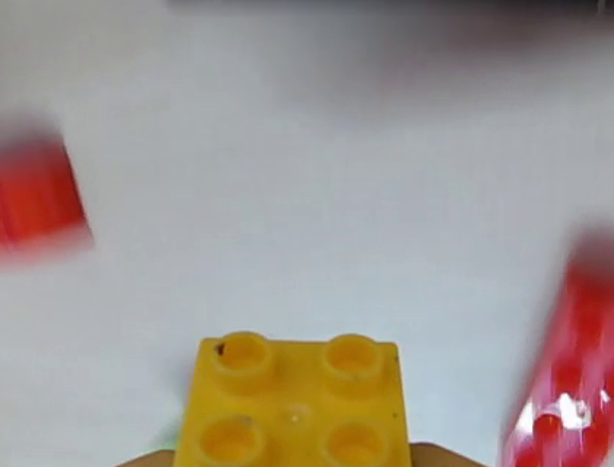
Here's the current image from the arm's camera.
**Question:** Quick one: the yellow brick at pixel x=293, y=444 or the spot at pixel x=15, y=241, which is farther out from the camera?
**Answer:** spot at pixel x=15, y=241

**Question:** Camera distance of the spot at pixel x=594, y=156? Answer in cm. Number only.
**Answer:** 15.0

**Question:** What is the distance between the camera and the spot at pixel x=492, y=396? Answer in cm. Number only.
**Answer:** 18.2

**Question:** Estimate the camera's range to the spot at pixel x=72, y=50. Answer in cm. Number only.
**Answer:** 19.5

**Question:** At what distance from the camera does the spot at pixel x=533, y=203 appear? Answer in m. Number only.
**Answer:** 0.160

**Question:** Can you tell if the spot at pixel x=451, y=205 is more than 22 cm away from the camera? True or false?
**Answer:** False

